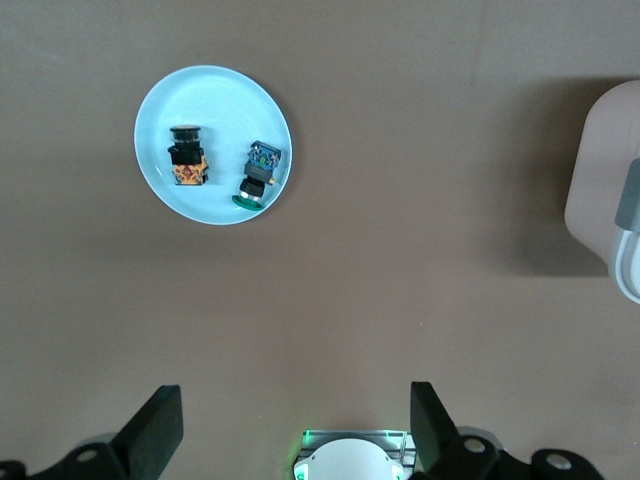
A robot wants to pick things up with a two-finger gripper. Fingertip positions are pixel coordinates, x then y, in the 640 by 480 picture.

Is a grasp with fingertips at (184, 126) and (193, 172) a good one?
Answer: No

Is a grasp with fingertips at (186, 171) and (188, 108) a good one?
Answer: No

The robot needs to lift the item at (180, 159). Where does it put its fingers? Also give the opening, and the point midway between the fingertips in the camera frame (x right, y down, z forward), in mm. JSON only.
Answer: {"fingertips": [[165, 156], [214, 154]], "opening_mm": 58, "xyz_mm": [-160, -106, 463]}

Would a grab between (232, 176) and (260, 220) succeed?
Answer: Yes

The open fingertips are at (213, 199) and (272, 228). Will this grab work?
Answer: No

